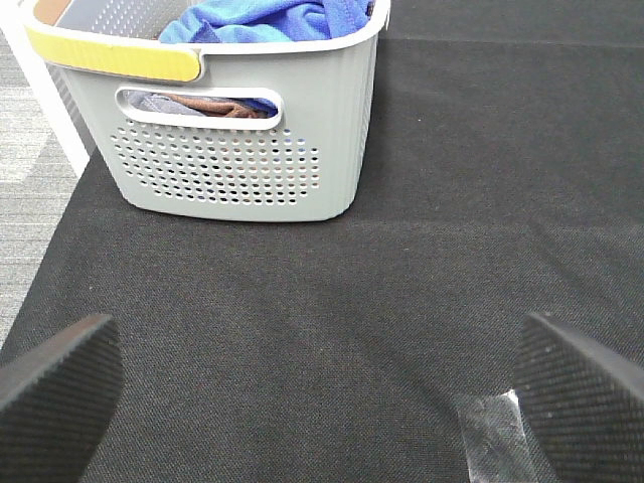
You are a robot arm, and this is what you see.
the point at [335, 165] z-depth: 414 millimeters
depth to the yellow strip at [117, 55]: 329 millimeters
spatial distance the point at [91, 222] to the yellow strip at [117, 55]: 206 millimeters
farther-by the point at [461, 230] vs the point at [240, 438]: 120 millimeters
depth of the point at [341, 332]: 399 millimeters
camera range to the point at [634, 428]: 81 millimeters
